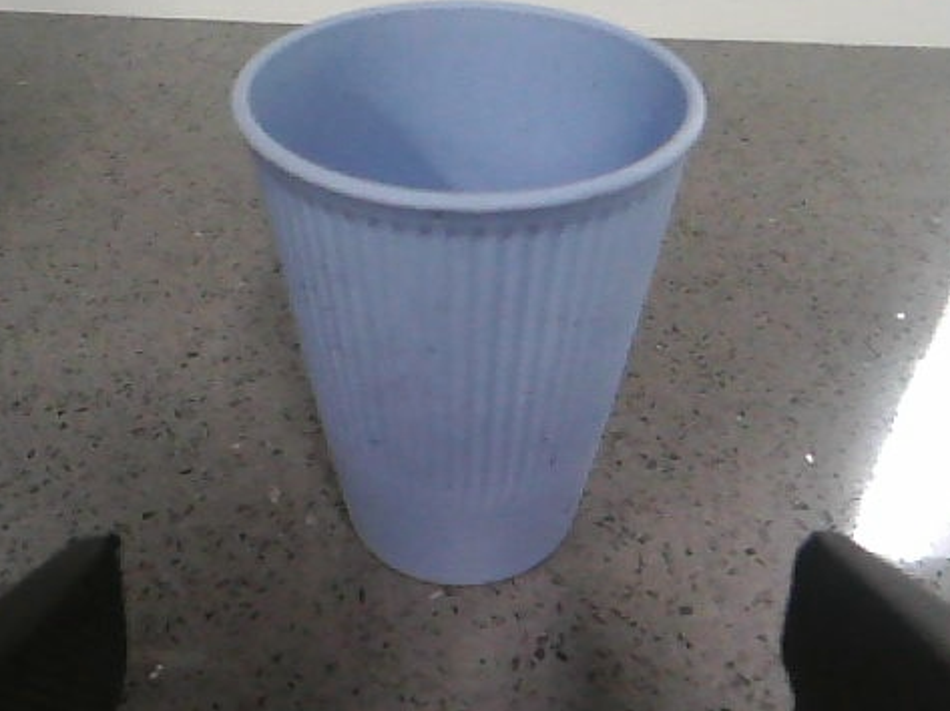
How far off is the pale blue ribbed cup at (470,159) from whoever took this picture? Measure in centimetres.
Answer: about 22.3 centimetres
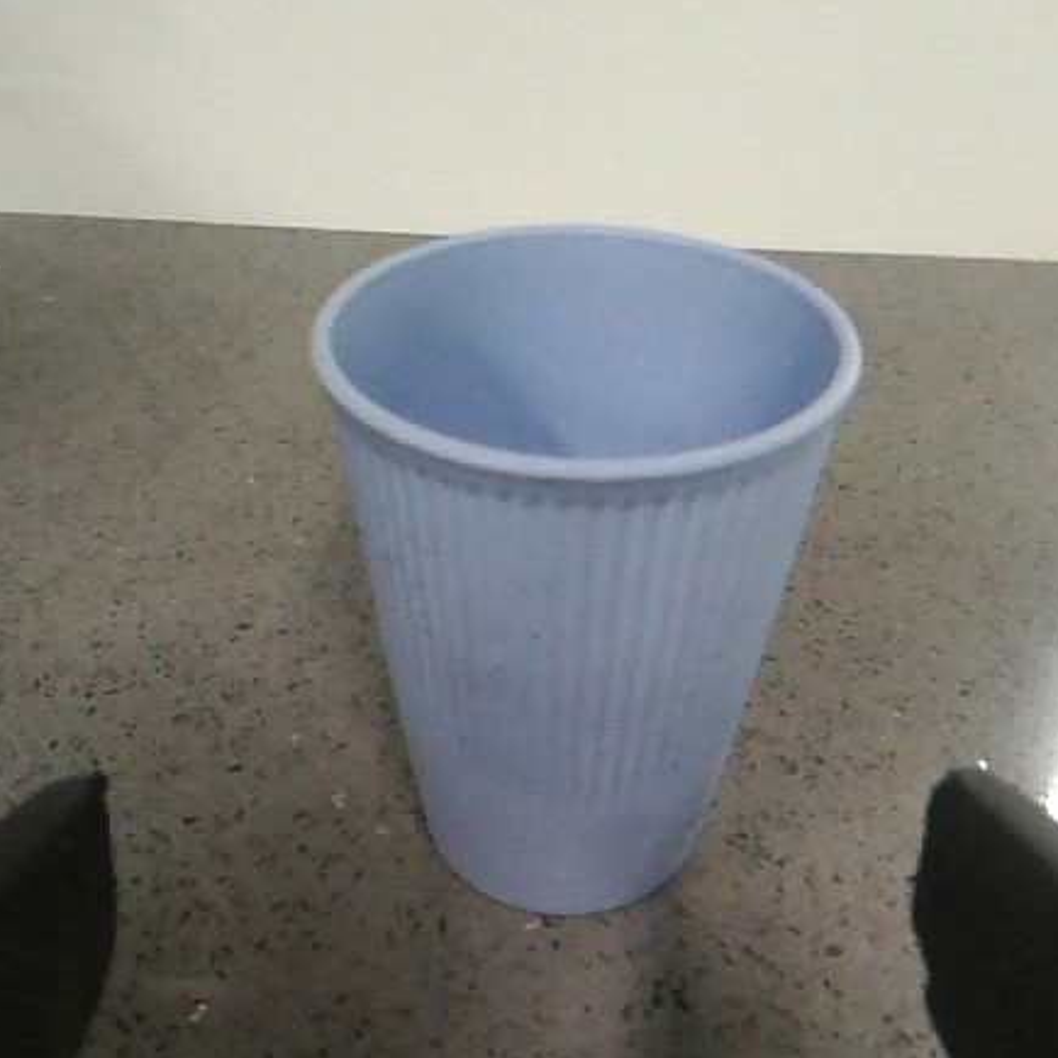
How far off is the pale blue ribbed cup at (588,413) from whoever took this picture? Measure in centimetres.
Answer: about 23.2 centimetres
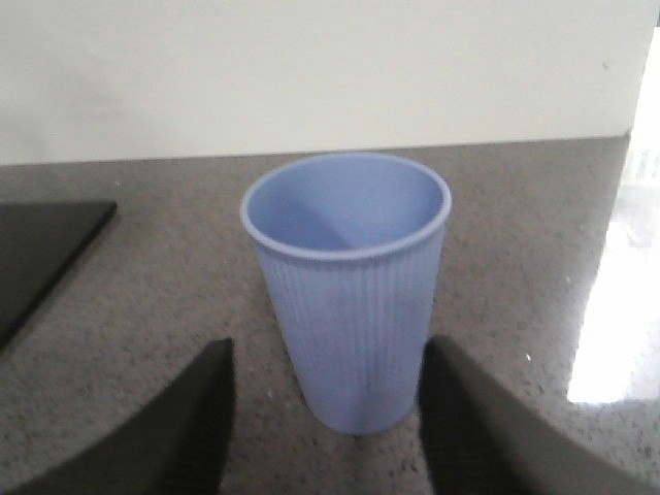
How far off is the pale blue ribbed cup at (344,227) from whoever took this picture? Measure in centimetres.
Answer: about 24.7 centimetres
